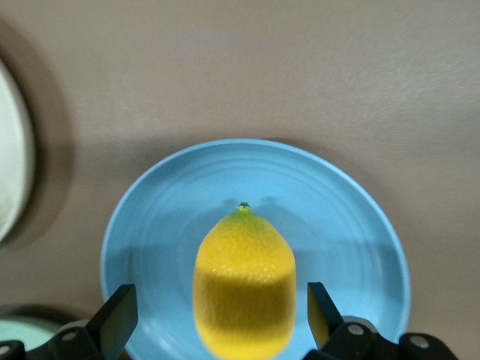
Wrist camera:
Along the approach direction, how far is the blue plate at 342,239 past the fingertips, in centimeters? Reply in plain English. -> Counting only the direction the gripper points, the blue plate at 342,239 is ahead of the jaw tips by 2.3cm.
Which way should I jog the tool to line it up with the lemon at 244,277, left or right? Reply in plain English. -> In the photo, the lemon at 244,277 is found to the right of the gripper.
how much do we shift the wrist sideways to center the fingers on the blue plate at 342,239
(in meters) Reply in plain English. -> Measured left/right from the fingertips, the blue plate at 342,239 sits 0.075m right.
